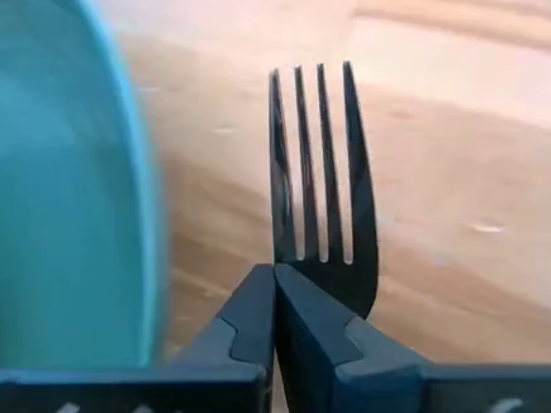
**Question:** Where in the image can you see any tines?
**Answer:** <327, 264>

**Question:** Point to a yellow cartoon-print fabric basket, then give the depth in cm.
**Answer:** no yellow cartoon-print fabric basket in this image

